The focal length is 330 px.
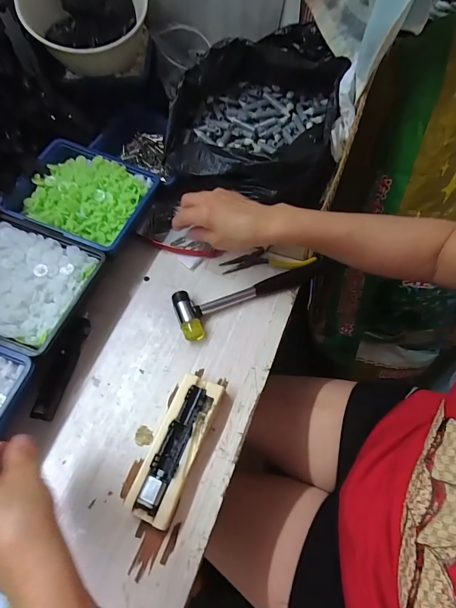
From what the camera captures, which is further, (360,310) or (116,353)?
(360,310)

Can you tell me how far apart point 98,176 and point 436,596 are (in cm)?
52.3

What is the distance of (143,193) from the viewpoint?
458 millimetres

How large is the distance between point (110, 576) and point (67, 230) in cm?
37.5

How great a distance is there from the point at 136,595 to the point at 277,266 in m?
0.375

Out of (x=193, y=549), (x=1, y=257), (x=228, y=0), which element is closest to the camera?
(x=193, y=549)

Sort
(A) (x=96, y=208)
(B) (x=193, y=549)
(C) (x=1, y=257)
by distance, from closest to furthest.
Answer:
(B) (x=193, y=549)
(C) (x=1, y=257)
(A) (x=96, y=208)

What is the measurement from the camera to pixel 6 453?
0.862 ft

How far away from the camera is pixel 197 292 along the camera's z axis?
44.0 cm

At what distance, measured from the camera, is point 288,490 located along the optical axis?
477mm

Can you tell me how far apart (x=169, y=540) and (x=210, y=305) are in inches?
9.62

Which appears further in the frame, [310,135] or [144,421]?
[310,135]

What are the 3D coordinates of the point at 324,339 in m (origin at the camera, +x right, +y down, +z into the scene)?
(0.279, 0.102, 0.963)

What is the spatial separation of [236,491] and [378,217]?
1.370 feet

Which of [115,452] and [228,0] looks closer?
[115,452]

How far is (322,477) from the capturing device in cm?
46.3

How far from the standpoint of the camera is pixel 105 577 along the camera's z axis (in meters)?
0.299

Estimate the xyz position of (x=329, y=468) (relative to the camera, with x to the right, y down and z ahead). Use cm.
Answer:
(14.1, 22.9, 46.3)

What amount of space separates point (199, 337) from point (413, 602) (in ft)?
0.938

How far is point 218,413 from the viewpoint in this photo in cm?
36.5

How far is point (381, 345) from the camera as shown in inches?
34.56

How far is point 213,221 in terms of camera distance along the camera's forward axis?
35.9cm

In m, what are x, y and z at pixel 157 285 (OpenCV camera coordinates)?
(-0.094, -0.025, 0.447)
